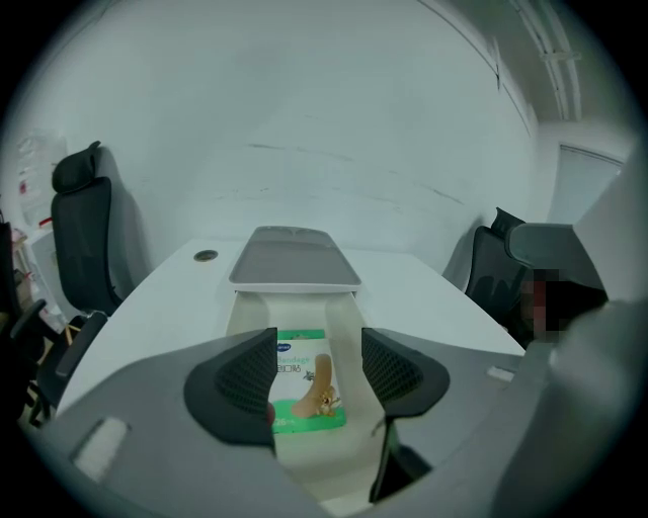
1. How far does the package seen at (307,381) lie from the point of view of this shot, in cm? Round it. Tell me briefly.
About 14 cm from the camera.
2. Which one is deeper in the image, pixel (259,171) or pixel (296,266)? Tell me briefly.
Looks like pixel (259,171).
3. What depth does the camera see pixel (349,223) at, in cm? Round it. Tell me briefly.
Roughly 55 cm.
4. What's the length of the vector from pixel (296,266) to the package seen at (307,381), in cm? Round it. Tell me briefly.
I get 17 cm.
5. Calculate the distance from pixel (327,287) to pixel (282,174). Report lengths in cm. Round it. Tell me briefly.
~39 cm
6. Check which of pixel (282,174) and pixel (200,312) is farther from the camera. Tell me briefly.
Pixel (282,174).
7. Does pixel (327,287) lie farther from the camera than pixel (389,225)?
No
